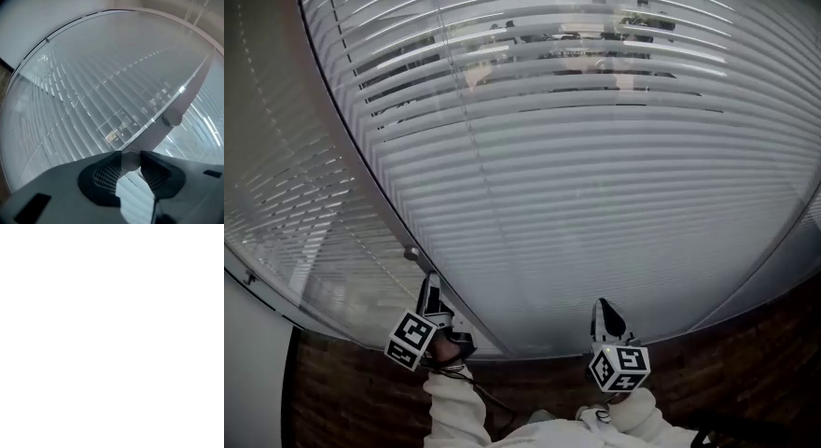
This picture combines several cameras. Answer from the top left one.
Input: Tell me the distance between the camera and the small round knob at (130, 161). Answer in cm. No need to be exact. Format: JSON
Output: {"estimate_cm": 9}
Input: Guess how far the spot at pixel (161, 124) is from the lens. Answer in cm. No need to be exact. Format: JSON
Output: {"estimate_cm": 10}
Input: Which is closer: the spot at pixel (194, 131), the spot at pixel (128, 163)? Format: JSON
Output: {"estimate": "spot at pixel (128, 163)"}
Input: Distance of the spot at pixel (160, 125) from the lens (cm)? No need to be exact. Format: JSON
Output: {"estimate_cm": 10}
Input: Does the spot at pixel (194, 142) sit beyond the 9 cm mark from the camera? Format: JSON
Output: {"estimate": true}
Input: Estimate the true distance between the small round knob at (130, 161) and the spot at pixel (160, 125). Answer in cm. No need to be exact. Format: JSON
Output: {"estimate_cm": 7}
